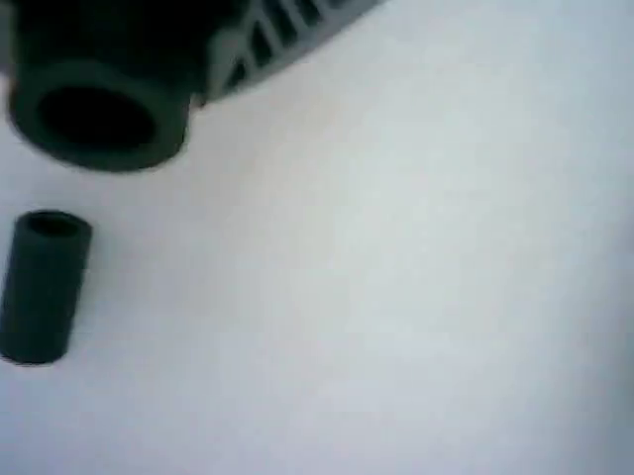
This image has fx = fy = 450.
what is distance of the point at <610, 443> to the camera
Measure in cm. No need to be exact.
19 cm
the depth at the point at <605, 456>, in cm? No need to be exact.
19 cm
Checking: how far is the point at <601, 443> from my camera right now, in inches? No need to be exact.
8 in
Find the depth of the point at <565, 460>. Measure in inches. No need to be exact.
8 in
